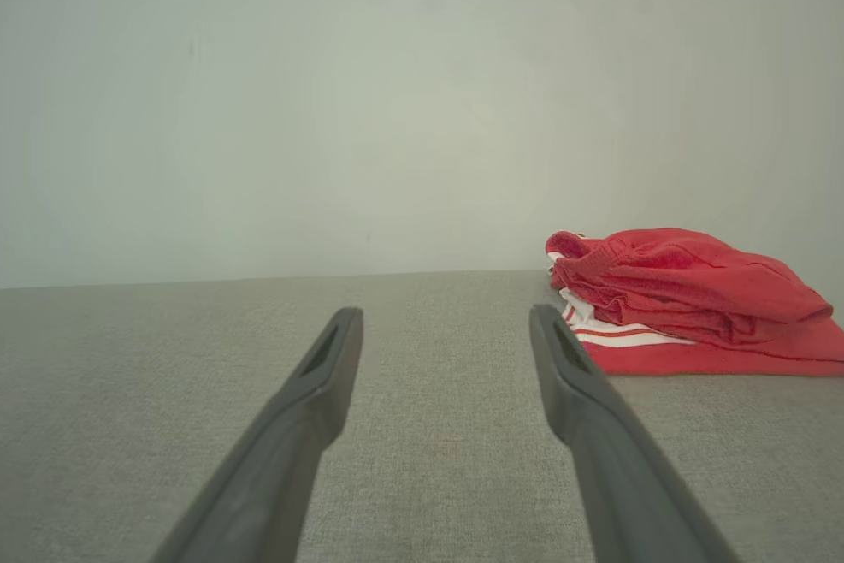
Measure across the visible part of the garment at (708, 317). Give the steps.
Physical size ≈ 10.2 cm
Endpoints: (708, 372), (709, 236)
Size in pixels = √((709 − 708)² + (372 − 236)²) = 136 px
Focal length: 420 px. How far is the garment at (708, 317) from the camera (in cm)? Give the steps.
Distance = focal length × physical size / size in pixels = 420 × 10.2 / 136 = 31.5 cm
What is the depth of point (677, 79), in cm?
52.8
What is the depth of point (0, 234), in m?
0.604
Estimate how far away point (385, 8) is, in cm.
49.8
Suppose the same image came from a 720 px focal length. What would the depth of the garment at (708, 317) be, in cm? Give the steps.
Distance = focal length × physical size / size in pixels = 720 × 10.2 / 136 = 54.0 cm
